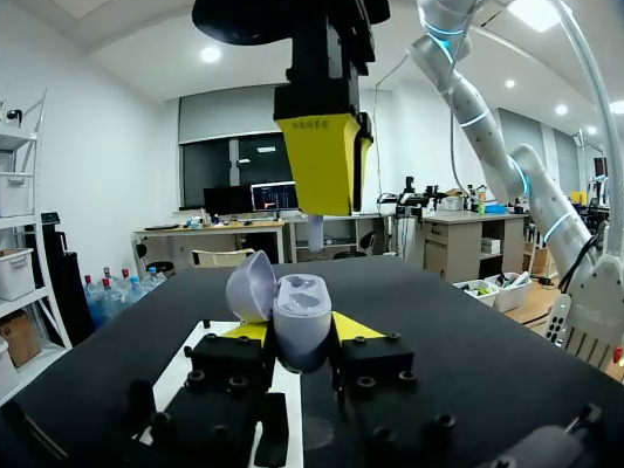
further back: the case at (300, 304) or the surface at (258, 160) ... the surface at (258, 160)
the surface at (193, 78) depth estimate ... 222.8 cm
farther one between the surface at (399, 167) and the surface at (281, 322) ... the surface at (399, 167)
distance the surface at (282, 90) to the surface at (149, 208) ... 315.9 cm
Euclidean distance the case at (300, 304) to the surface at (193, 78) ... 312.9 cm
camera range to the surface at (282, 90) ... 7.4 cm
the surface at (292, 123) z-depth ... 7.6 cm
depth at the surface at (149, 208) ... 253.0 cm
